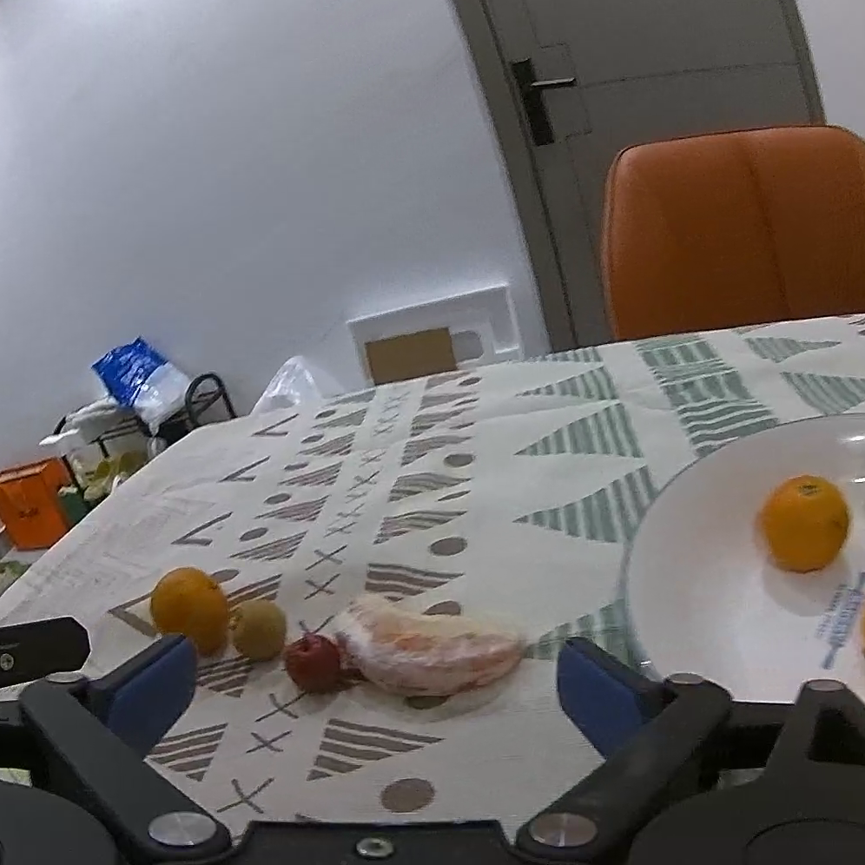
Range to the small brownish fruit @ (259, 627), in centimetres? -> 27.8 centimetres
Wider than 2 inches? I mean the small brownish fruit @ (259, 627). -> no
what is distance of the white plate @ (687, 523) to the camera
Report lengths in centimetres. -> 22.8 centimetres
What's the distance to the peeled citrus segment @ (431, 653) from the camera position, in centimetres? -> 23.0 centimetres
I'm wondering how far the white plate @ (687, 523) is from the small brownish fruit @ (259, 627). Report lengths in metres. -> 0.184 metres
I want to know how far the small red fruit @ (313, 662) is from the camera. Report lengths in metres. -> 0.250 metres
